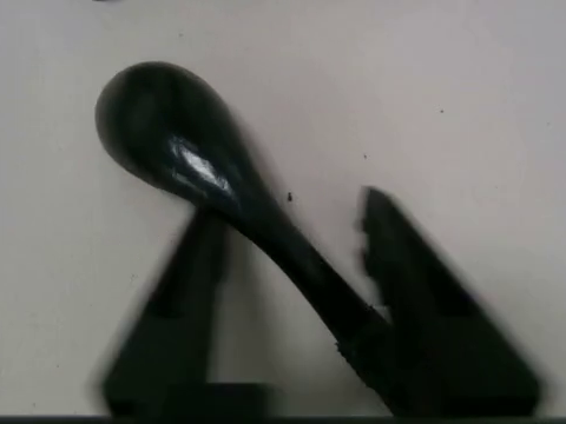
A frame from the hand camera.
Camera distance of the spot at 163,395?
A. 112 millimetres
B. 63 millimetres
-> B
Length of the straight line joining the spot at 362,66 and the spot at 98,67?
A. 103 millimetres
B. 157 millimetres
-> A
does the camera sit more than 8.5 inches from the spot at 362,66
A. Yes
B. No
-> B
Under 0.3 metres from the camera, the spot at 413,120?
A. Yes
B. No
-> A
